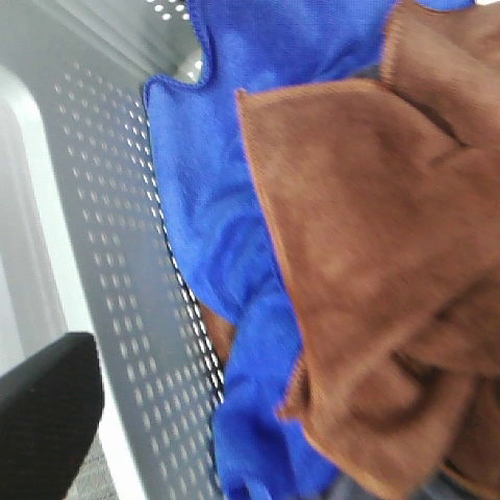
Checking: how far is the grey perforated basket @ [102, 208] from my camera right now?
25.0 centimeters

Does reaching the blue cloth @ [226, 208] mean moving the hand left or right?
left

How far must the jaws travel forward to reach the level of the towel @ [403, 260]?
13.1 centimeters

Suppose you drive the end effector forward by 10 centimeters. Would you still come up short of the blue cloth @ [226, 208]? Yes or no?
yes

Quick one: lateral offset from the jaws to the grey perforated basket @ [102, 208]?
left: 9.2 centimeters

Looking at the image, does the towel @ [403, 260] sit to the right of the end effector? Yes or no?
yes

